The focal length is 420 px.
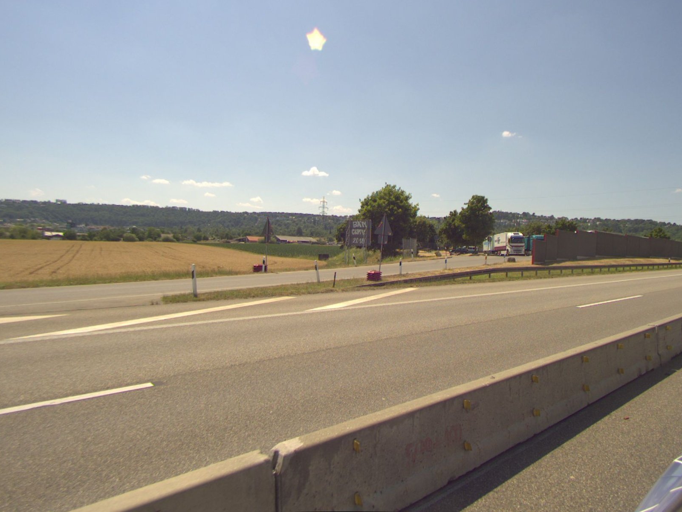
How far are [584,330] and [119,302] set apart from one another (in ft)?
39.6

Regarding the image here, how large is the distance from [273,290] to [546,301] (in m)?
9.47

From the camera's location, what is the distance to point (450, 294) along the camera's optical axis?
1542 centimetres

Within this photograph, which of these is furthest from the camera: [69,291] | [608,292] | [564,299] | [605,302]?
[608,292]

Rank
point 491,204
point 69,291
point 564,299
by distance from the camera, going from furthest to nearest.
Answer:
point 491,204
point 69,291
point 564,299

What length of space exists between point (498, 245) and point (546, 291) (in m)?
64.5

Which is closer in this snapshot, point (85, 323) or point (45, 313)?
point (85, 323)

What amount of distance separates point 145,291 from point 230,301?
4616 millimetres

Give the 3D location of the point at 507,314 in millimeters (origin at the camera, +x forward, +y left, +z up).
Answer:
(10414, -4126, -1397)

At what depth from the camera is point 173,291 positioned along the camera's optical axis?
15.7 meters

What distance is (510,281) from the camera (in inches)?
912

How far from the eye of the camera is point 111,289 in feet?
52.9

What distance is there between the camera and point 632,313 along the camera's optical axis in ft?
35.2

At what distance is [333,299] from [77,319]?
695cm

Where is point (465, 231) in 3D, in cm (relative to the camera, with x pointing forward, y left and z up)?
(6619, -1967, 373)

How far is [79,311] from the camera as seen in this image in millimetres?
10756

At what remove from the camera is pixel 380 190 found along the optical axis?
178ft

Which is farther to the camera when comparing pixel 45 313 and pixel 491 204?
pixel 491 204

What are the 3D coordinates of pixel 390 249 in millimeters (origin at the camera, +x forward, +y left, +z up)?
(52087, -6156, 816)

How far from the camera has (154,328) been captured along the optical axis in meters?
8.37

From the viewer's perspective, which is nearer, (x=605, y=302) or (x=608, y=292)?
(x=605, y=302)

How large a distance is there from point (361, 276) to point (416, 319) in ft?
48.3

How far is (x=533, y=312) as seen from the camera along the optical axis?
1091 cm
